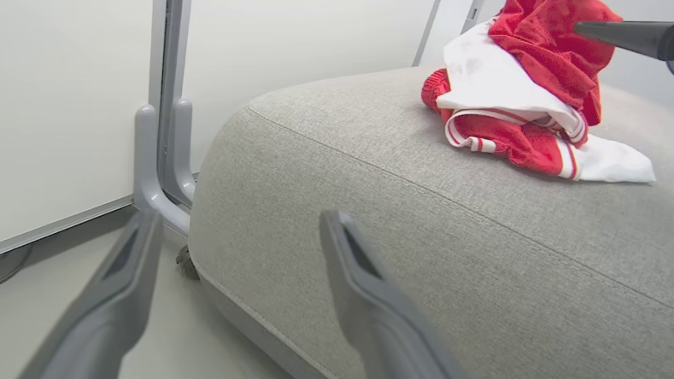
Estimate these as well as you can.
the surface at (353, 139) observed depth: 40 cm
the surface at (410, 220) observed depth: 35 cm
the surface at (275, 103) observed depth: 46 cm
the surface at (636, 254) observed depth: 31 cm
the surface at (446, 5) observed depth: 138 cm
the surface at (108, 217) observed depth: 73 cm
